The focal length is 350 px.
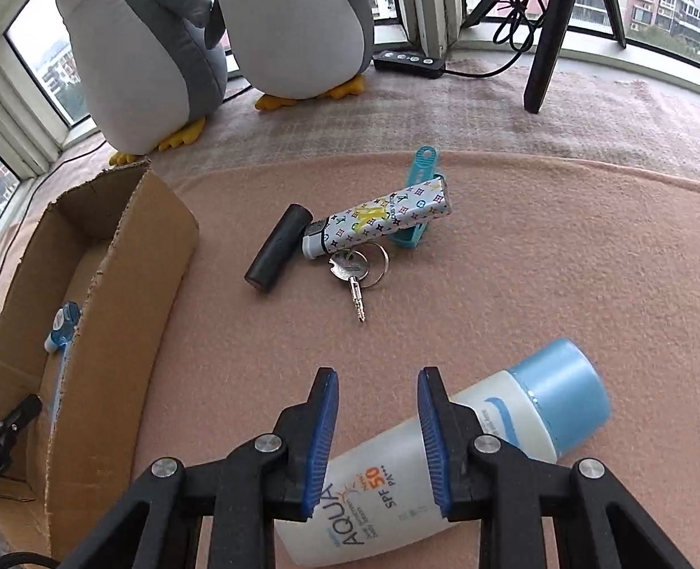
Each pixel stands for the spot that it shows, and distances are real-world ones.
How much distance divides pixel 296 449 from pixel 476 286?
0.403 ft

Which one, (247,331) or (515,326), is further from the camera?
(247,331)

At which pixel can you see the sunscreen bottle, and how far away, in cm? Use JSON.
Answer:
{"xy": [400, 481], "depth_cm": 10.1}

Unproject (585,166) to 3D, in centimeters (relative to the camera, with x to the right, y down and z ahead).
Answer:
(15.4, -7.9, 18.1)

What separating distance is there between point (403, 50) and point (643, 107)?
24.5cm

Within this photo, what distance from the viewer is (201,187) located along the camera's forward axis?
0.842 feet

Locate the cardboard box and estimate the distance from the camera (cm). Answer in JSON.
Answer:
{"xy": [111, 348], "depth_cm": 14.8}

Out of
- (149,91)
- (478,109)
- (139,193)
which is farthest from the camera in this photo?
(149,91)

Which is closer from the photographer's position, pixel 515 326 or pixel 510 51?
pixel 515 326

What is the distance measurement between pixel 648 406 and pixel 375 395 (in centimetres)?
13.5

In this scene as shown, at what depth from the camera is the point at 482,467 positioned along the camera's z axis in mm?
66

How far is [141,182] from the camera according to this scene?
16.5 cm

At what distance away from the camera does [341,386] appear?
15.8 centimetres

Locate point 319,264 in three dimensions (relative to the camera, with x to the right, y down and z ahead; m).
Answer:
(-0.017, -0.011, 0.193)

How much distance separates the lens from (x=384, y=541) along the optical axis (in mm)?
96

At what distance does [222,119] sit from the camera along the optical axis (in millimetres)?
312

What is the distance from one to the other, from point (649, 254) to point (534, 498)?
17.4 cm

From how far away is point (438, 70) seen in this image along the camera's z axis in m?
0.26

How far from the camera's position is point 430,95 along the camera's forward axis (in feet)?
0.82

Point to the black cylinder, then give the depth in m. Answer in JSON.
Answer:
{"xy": [278, 247], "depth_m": 0.188}
